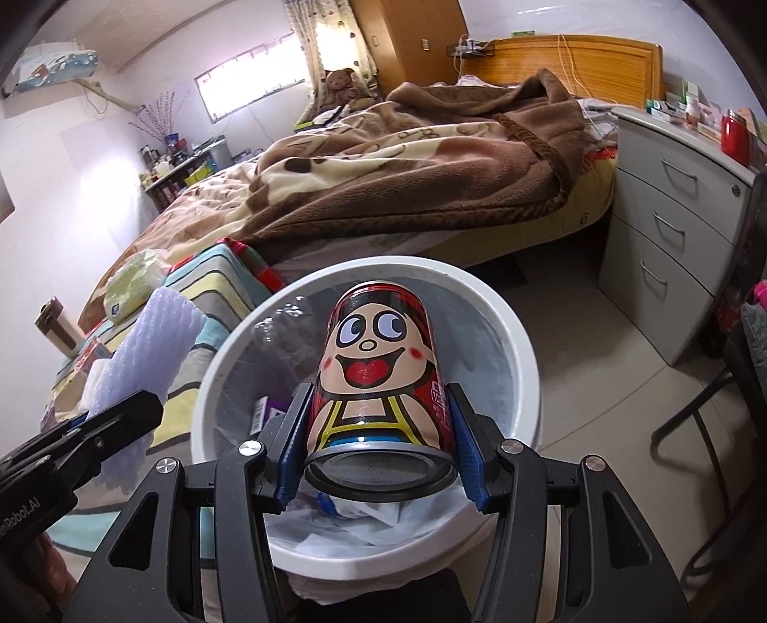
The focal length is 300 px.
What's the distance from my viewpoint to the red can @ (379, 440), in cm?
7.4 centimetres

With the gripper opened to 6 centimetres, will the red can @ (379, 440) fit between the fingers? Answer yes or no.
yes

